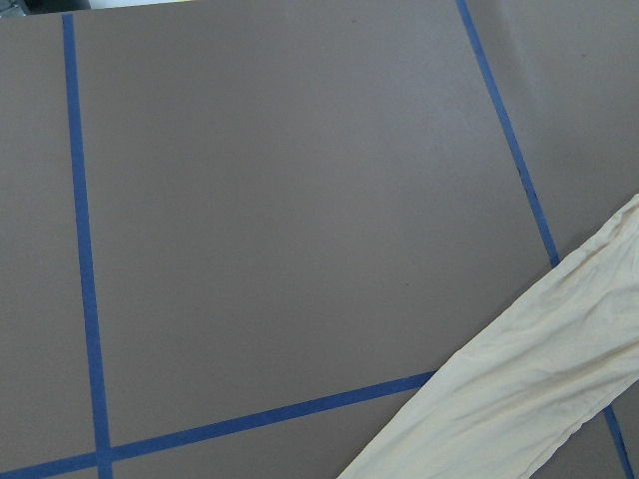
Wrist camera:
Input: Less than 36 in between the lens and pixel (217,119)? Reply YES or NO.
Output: YES
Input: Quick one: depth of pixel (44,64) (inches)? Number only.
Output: 16.5
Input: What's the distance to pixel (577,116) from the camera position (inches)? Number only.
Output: 18.7
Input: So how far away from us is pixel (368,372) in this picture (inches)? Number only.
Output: 14.8
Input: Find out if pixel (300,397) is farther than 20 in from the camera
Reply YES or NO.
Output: NO
